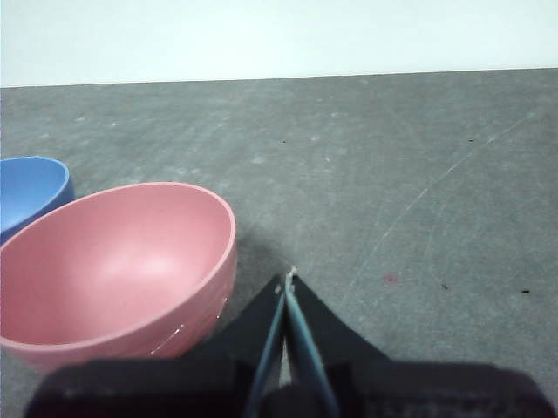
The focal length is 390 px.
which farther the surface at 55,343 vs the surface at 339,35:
The surface at 339,35
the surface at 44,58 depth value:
826 millimeters
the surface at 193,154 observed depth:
503 millimeters
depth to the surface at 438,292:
277 millimeters
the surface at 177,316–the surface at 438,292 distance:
182 millimeters
